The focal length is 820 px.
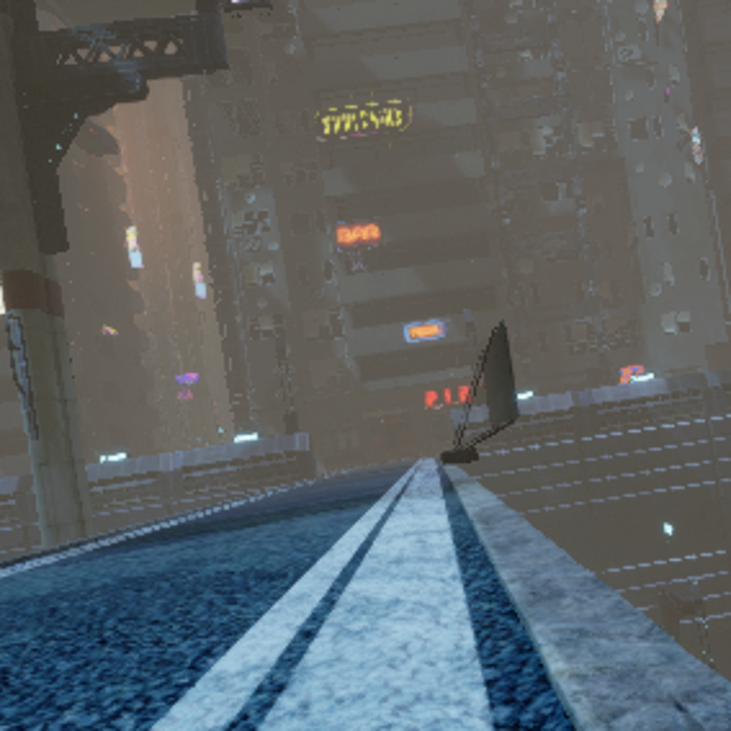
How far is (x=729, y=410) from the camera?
119 ft

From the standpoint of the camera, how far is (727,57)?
169 ft

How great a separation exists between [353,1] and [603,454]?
1172 inches

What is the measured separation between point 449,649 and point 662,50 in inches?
2159

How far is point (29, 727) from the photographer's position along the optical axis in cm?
197

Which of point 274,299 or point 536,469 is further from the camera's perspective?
point 274,299

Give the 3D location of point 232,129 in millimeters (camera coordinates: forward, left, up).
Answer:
(50045, 7058, 13219)

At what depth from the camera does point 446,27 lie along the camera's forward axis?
48283 millimetres

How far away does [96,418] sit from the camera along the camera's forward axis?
179 feet

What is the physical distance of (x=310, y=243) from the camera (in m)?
50.4

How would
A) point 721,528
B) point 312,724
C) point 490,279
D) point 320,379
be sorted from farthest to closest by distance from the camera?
point 320,379 > point 490,279 > point 721,528 > point 312,724

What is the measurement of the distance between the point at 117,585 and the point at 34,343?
21626mm

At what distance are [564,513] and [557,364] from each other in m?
15.0

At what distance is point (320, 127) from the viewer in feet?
156

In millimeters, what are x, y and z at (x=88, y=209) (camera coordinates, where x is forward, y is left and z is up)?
(61126, 18230, 10342)

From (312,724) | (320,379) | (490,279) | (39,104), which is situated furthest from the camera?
(320,379)

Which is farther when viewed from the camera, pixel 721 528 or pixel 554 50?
pixel 554 50

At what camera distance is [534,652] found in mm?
1827

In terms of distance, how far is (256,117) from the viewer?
164ft

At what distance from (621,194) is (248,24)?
24.3m

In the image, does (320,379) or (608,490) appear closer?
(608,490)

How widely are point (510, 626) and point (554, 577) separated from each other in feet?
1.35

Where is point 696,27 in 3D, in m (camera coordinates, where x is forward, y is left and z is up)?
(51.64, -21.28, 21.48)
